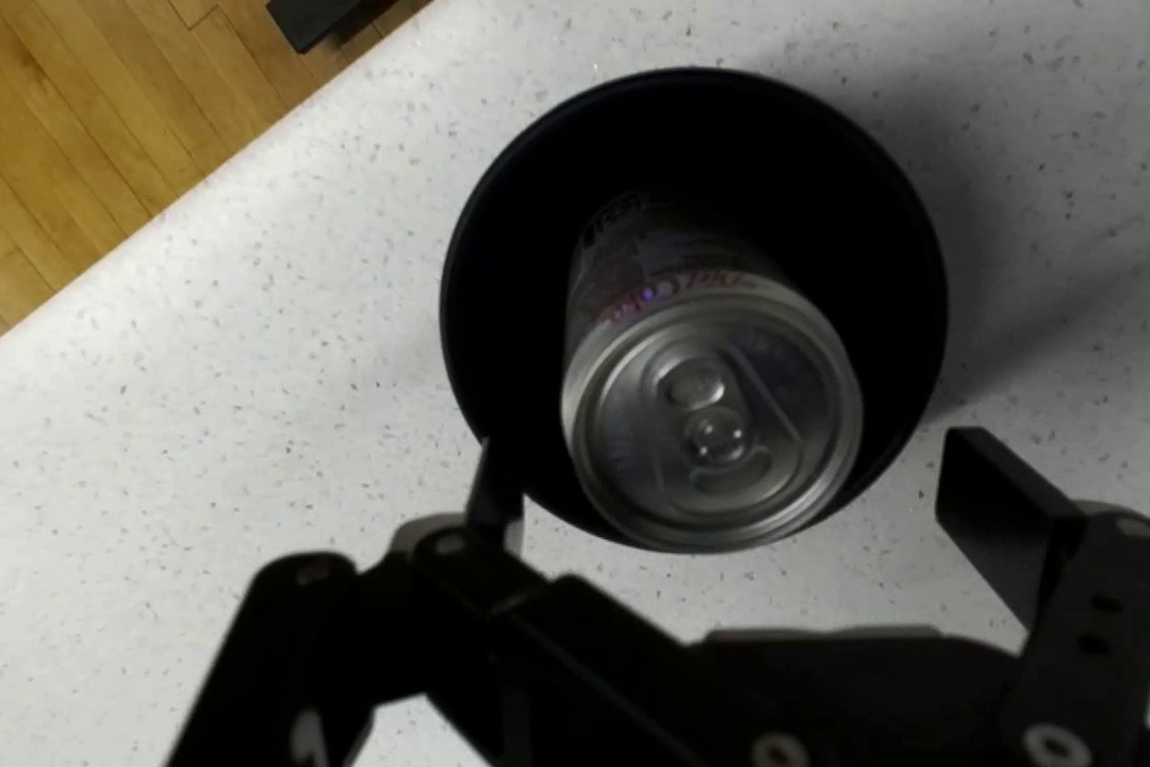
### Depth to the can at pixel (712,392), please.
13.9 cm

### Check whether the width of the can at pixel (712,392) is under 3 cm. (yes/no)
no

